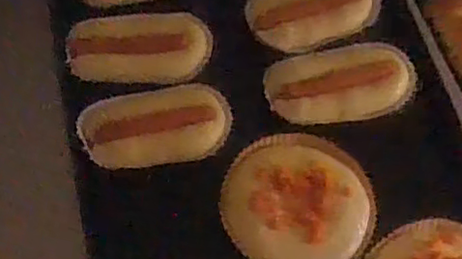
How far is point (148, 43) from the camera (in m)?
0.666
